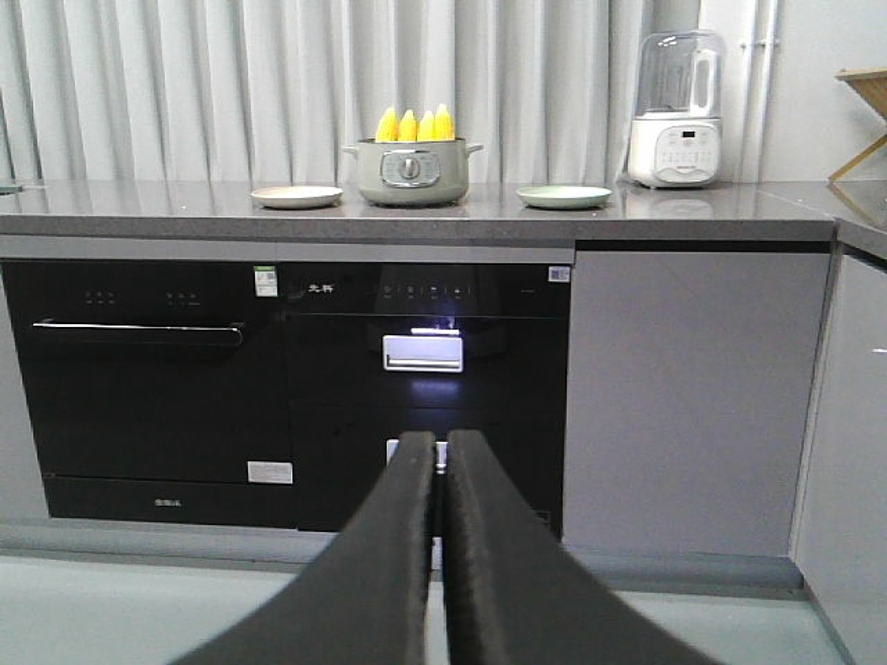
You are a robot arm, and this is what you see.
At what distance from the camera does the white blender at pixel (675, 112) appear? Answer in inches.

66.0

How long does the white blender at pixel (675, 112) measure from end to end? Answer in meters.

0.362

